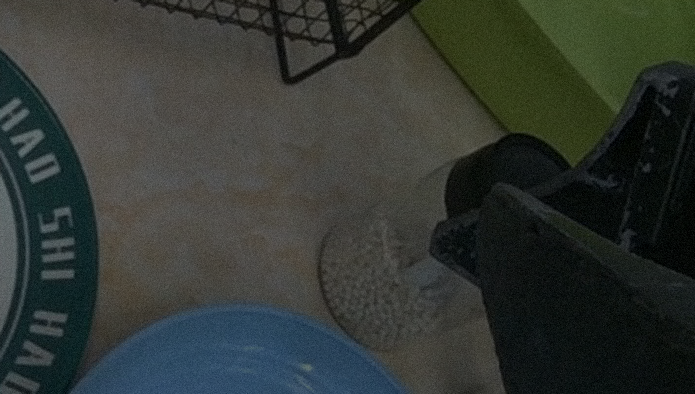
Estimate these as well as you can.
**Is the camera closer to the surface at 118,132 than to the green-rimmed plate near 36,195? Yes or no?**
No.

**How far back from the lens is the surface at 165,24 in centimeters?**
About 40.2 centimetres.

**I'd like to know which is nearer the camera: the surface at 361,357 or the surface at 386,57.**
The surface at 361,357.

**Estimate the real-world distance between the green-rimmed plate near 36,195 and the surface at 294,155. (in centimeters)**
About 14.6 centimetres.

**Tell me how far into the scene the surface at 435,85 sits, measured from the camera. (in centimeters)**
About 51.5 centimetres.

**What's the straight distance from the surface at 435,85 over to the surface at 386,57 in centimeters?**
About 3.7 centimetres.

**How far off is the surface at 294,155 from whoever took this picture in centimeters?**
About 42.3 centimetres.

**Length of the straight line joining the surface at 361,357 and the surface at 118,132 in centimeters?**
About 14.1 centimetres.

